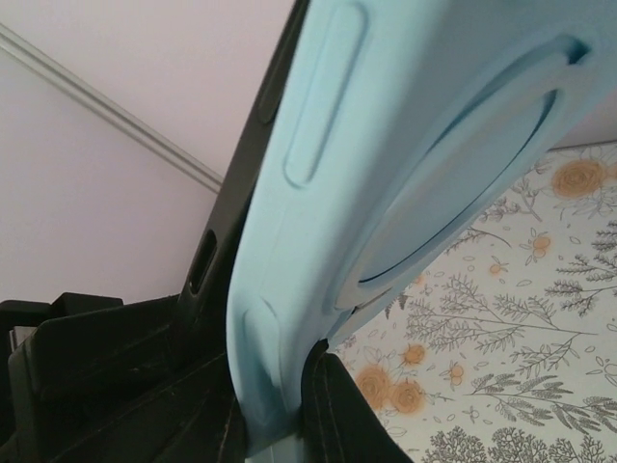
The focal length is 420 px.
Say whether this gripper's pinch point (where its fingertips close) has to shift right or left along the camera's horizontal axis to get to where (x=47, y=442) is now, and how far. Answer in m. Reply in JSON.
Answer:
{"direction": "left", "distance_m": 0.058}

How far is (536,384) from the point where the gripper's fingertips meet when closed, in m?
0.295

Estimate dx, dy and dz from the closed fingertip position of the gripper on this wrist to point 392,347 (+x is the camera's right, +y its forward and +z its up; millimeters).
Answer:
(89, 322, -80)

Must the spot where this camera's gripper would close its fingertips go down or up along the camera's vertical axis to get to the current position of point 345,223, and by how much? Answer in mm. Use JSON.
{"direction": "up", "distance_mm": 36}

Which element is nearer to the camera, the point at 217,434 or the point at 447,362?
the point at 217,434

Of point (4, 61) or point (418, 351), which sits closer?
point (418, 351)

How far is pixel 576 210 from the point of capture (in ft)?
1.195

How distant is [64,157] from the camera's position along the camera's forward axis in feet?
2.262

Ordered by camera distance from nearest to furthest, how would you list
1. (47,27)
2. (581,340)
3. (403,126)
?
(403,126) < (581,340) < (47,27)

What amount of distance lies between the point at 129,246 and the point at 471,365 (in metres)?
0.632

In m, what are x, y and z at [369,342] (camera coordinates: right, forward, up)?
(0.063, 0.440, -0.117)

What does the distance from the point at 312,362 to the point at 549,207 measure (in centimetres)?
37.6

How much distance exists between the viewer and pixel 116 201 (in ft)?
2.448

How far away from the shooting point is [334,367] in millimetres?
74

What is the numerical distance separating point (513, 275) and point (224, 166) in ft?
1.860

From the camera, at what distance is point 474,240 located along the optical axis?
41.7 cm

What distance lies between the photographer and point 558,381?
310 millimetres

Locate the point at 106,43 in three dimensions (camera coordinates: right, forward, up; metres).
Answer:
(-0.279, 0.548, 0.259)

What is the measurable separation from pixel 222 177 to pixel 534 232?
62.0 centimetres

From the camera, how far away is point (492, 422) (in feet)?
1.066

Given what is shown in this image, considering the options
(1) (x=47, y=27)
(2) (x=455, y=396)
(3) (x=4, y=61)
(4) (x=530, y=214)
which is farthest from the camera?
(3) (x=4, y=61)

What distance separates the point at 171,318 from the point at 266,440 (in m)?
0.055

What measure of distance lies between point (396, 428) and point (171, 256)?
0.580m

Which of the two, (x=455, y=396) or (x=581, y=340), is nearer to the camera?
(x=581, y=340)

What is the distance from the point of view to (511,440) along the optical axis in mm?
310

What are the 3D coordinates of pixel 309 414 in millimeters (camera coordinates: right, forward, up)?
(0, 65, -29)

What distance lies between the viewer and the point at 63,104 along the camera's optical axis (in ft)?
2.258
